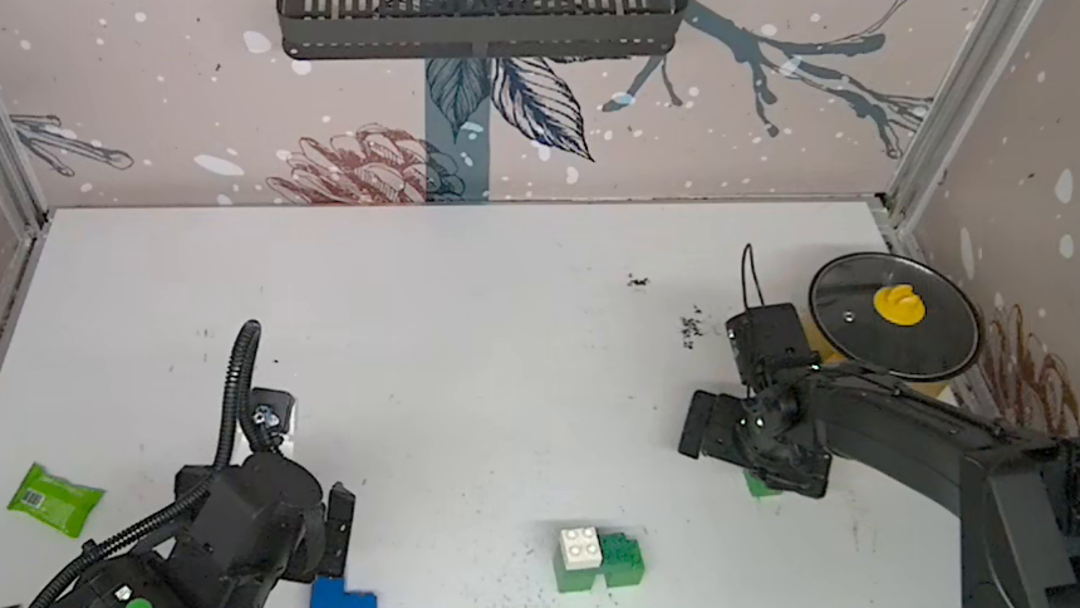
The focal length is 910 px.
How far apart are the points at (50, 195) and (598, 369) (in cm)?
77.5
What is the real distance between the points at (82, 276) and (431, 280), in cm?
44.6
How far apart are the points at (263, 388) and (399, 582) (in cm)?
33.1
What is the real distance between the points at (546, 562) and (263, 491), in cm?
44.0
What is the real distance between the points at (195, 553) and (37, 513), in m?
0.454
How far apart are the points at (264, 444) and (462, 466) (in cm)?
37.0
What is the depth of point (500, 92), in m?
1.152
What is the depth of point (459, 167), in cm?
123.0
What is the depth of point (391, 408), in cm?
104.5
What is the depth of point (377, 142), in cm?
120.6
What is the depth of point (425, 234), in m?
1.263
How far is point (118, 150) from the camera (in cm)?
120.8
